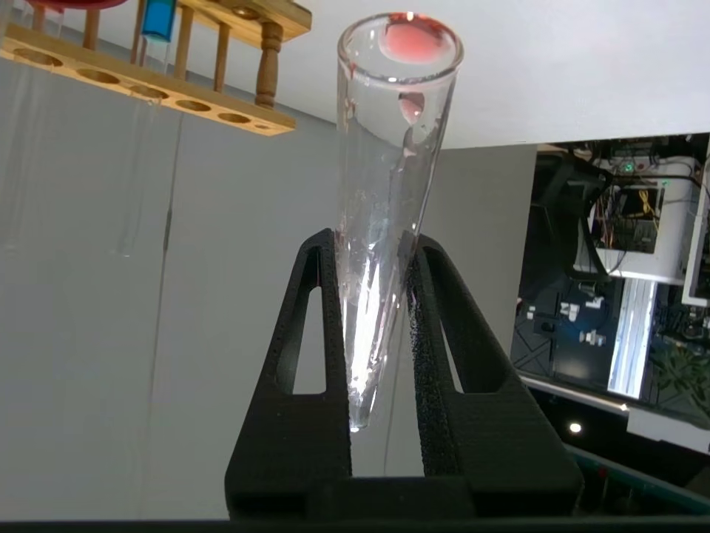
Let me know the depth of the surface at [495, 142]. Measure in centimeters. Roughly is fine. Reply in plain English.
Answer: The depth is 65 centimetres.
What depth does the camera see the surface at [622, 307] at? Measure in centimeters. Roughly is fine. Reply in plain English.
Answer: Around 283 centimetres.
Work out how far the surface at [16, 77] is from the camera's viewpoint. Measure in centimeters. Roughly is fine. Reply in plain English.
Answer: The camera is 41 centimetres from the surface at [16, 77].
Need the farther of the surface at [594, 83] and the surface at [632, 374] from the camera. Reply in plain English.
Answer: The surface at [632, 374] is more distant.
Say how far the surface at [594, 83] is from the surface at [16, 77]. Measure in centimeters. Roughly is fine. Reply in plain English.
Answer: About 50 centimetres, straight-line.
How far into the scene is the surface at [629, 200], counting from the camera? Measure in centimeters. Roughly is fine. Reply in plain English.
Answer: Maybe 257 centimetres.
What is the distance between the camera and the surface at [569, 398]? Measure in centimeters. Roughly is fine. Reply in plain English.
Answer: The surface at [569, 398] sits about 307 centimetres away.
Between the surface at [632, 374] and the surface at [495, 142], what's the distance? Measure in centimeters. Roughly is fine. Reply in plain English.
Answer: Around 272 centimetres.
